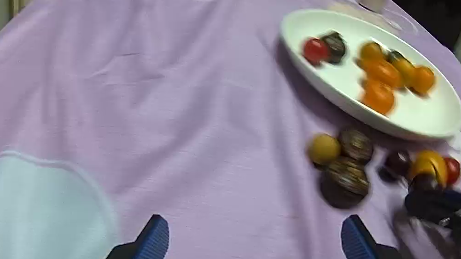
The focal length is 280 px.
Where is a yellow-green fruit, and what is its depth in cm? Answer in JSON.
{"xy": [323, 149], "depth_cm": 21.2}
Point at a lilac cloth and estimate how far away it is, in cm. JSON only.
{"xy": [167, 91], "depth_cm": 23.9}
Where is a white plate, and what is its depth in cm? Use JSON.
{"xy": [416, 118], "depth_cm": 29.5}
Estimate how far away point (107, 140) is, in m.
0.191
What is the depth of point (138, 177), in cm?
17.5
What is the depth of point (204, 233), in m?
0.162
